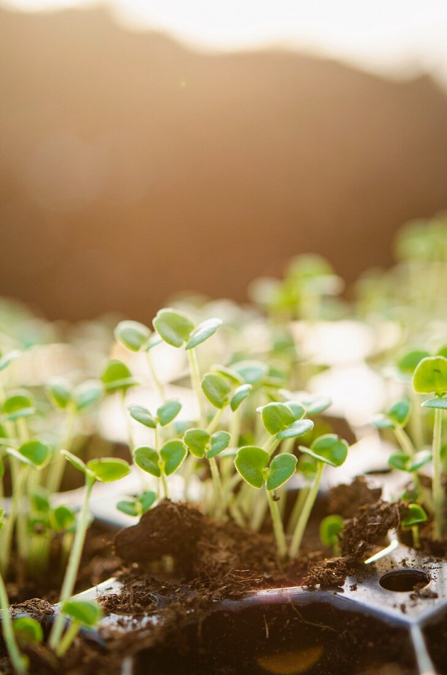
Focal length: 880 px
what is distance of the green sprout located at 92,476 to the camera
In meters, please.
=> Maybe 0.173 m.
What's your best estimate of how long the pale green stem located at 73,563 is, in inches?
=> Approximately 1.3 in.
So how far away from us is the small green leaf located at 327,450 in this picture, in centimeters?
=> Estimated at 18.3 cm.
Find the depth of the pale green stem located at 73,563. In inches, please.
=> About 6.7 in from the camera.
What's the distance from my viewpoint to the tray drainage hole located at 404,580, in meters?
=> 0.181 m.
